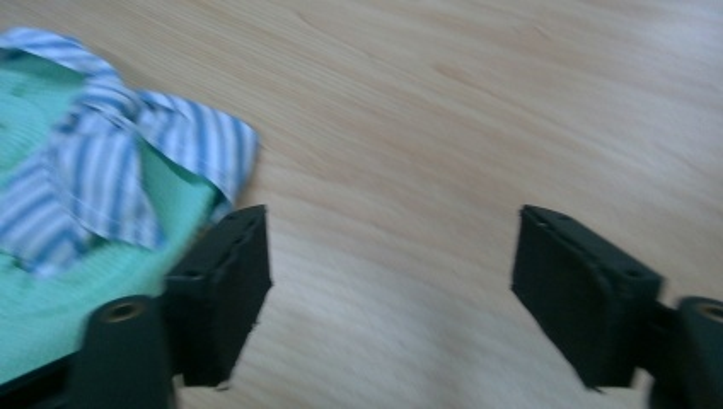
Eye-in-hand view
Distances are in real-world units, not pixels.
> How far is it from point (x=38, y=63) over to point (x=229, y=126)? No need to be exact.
99 mm
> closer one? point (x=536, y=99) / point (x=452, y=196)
Point (x=452, y=196)
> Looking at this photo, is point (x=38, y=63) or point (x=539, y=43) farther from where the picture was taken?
Point (x=539, y=43)
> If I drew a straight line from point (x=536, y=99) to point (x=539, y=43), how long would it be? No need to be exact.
47 mm
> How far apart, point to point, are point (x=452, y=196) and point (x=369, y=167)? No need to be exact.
39 mm
